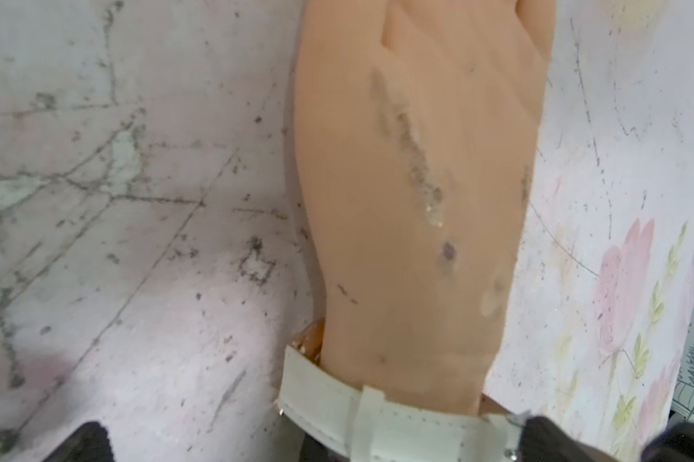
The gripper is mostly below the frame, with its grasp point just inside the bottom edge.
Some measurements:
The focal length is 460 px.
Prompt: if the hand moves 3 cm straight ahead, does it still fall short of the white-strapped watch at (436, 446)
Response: No

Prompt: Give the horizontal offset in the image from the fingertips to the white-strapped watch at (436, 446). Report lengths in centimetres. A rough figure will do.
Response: 3 cm right

